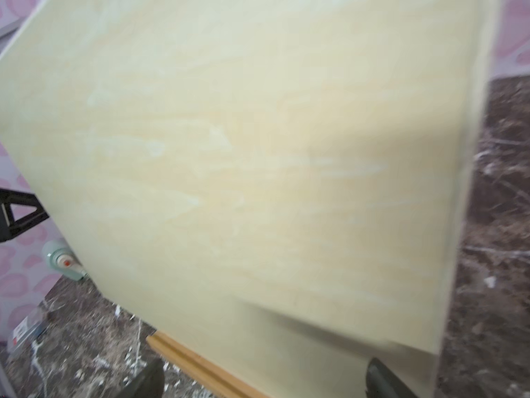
Prompt: If we only count the gripper's forward direction, how far is the pale wooden board at (238, 146) from the fingertips? Roughly is fine. Reply in plain English.
Response: About 0.04 m along the axis.

Prompt: In this picture, the pale wooden board at (238, 146) is left of the gripper or right? Reply in plain English.
Response: Left, no doubt.

Prompt: I want to point straight at the pale wooden board at (238, 146). In my camera view, up or down? Reply in plain English.
Response: Up, as the camera sees it.

